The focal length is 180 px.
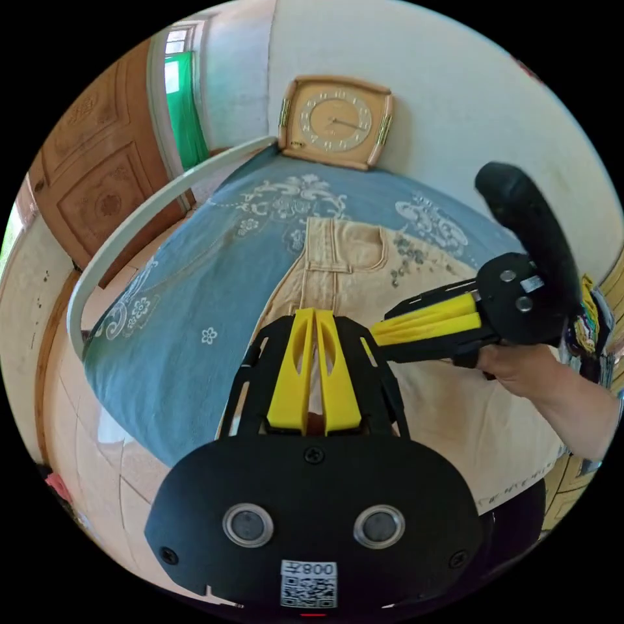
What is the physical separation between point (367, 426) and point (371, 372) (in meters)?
0.026

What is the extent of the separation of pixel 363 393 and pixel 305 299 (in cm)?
17.3

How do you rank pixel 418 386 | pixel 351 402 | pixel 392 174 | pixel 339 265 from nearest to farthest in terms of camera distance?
pixel 351 402 → pixel 418 386 → pixel 339 265 → pixel 392 174

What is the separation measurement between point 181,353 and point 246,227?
0.854 feet

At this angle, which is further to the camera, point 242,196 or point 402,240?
point 242,196

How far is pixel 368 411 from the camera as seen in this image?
64 mm

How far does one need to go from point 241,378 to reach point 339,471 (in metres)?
0.055

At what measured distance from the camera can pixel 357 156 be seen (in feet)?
1.626

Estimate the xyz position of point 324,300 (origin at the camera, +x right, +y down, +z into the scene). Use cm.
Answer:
(1.3, -2.1, 23.3)

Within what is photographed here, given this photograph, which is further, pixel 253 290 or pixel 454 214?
pixel 454 214

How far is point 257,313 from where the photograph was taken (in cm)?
24.3

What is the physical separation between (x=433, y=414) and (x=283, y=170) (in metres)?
0.705

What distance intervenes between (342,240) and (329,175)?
0.370 metres

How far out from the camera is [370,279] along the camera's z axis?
25.5cm

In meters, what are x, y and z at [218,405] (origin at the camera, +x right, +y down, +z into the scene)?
(-0.112, 0.104, 0.182)

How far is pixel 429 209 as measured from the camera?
451mm

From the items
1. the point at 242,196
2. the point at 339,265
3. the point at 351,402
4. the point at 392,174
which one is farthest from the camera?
the point at 392,174

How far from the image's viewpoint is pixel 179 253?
0.930ft

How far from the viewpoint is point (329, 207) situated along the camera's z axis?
0.385 m

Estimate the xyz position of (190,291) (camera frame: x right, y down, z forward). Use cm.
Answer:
(-19.5, -4.0, 24.8)

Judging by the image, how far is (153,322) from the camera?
21.7 cm

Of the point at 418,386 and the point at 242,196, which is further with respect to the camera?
the point at 242,196

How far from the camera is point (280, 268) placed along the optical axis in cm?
28.5
